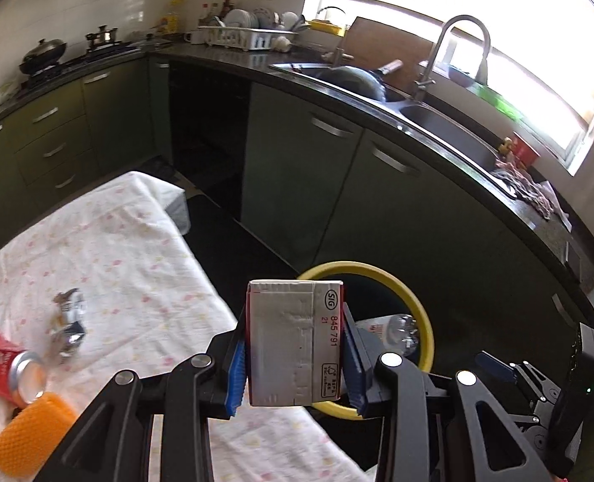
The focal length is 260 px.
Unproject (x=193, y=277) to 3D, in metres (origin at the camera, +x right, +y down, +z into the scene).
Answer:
(-0.117, 0.041, 0.275)

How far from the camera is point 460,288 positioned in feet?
1.933

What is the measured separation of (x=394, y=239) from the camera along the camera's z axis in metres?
0.672

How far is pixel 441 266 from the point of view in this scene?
606 millimetres

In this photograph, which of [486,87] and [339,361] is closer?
[339,361]

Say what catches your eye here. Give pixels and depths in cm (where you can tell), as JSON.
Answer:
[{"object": "table", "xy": [134, 259], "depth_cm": 27.1}, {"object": "yellow-rimmed bin", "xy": [415, 304], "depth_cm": 36.6}, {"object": "orange ridged roll", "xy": [29, 438]}, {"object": "sink", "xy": [441, 119], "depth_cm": 74.2}, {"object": "crumpled foil wrapper", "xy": [67, 326]}]

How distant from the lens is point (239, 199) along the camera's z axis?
3.579 ft

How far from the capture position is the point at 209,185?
3.955 ft

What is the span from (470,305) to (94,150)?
1.831 m

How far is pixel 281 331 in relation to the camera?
0.301ft

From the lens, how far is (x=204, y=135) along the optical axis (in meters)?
1.012

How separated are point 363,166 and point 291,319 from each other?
59.9 cm

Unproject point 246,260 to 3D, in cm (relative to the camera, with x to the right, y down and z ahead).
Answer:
(-21.8, 8.2, 110.7)

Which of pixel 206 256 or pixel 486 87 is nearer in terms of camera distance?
pixel 486 87

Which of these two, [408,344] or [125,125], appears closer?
[408,344]

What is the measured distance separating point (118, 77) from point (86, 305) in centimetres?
135.9

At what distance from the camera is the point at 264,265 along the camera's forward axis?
3.613 feet

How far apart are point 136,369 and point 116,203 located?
232 millimetres
